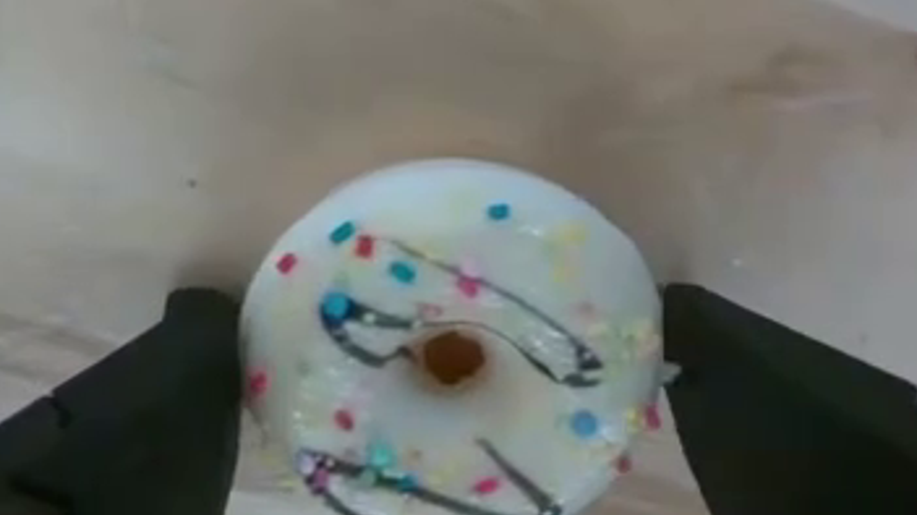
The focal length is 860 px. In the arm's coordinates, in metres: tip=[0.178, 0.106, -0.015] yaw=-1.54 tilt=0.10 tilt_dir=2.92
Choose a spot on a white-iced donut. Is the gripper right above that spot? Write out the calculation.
White-iced donut: pixel (448, 354)
Going straight down, the gripper lands at: (456, 325)
Offset right in the image ≈ -0.002 m
Offset up in the image ≈ 0.008 m, after correcting for the viewing angle (in raw pixels, the point is below the landing spot)
Image right, in the arm's axes = (cos(yaw), sin(yaw)) = (cos(-1.54), sin(-1.54)) = (0.031, -1.000)
Image up, in the arm's axes = (-sin(yaw), cos(yaw)) = (1.000, 0.031)
Move = offset right × image right + offset up × image up = -0.002 × (0.031, -1.000) + 0.008 × (1.000, 0.031) = (0.008, 0.002) m
Goal = tip + move = (0.178, 0.106) + (0.008, 0.002) = (0.186, 0.108) m
Length of the move = √(0.008² + 0.002²) = 0.008 m
Lined up (within 0.02 m)? 0.008 < 0.02, so yes
